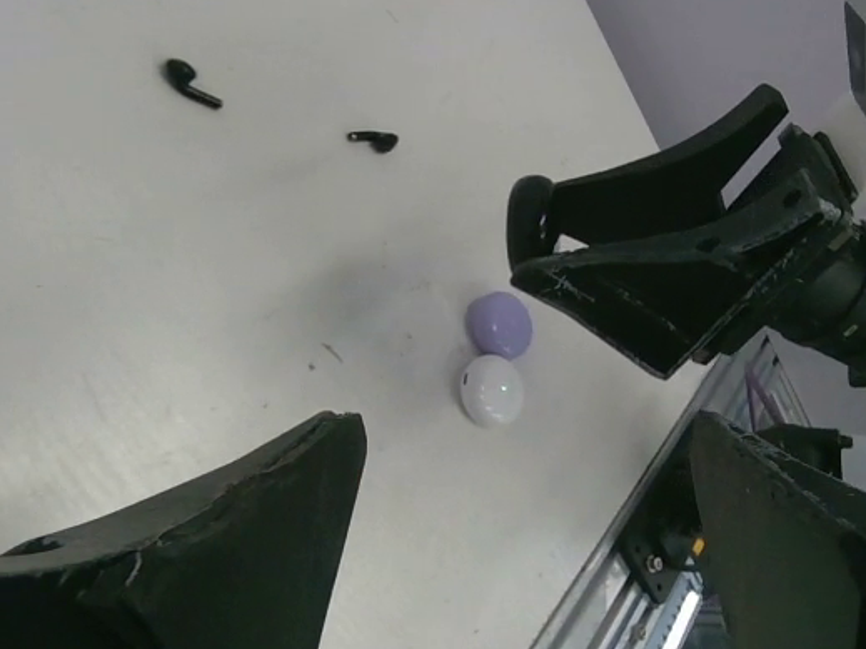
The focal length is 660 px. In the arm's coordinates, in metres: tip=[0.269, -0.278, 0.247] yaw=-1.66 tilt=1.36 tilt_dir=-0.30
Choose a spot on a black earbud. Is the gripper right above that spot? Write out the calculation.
Black earbud: pixel (181, 72)
Going straight down, the gripper lands at: (179, 518)
Gap right in the image ~ -0.052 m
Gap up in the image ~ 0.225 m
Image right, in the arm's axes = (cos(yaw), sin(yaw)) = (cos(-1.66), sin(-1.66)) = (-0.089, -0.996)
Image up, in the arm's axes = (-sin(yaw), cos(yaw)) = (0.996, -0.089)
Move = gap right * image right + gap up * image up = -0.052 * (-0.089, -0.996) + 0.225 * (0.996, -0.089) = (0.229, 0.032) m
Goal = tip + move = (0.269, -0.278) + (0.229, 0.032) = (0.498, -0.246) m
Distance to move = sqrt(0.229**2 + 0.032**2) = 0.231 m
Lined up (within 0.02 m)? 0.231 >= 0.02, so no
